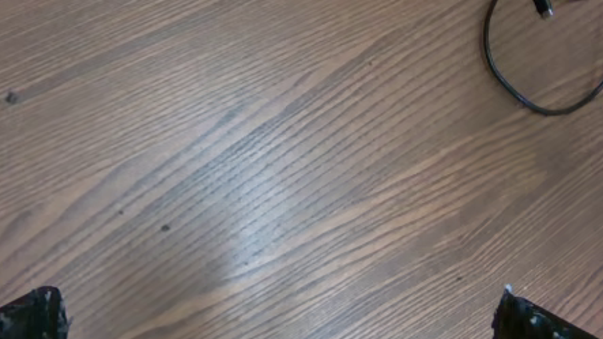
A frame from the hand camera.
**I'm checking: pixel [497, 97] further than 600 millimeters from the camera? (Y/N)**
N

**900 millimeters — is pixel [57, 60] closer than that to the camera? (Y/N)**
Y

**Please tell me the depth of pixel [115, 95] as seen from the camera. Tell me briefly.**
361 millimeters, roughly.

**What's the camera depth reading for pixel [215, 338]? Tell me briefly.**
343 millimeters or so.

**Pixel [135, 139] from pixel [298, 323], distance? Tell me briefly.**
approx 199 millimeters

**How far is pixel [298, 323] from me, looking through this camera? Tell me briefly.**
357 millimeters or so.

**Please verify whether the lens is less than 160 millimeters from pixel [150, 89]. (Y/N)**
N

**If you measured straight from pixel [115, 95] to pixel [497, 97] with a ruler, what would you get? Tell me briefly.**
Estimated: 350 millimeters.

